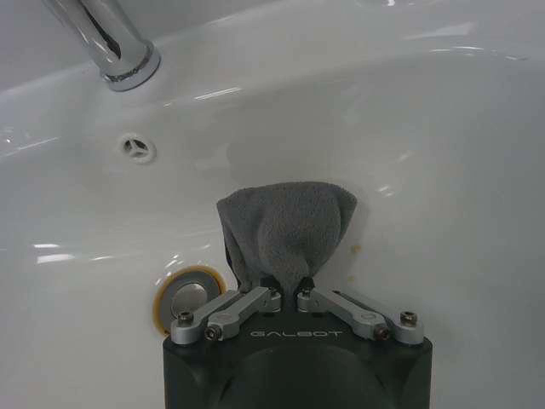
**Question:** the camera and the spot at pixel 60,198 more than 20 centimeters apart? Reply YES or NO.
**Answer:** YES.

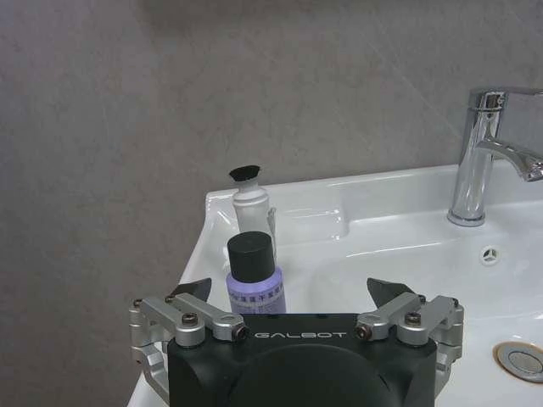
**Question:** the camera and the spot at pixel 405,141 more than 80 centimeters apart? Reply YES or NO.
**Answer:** NO.

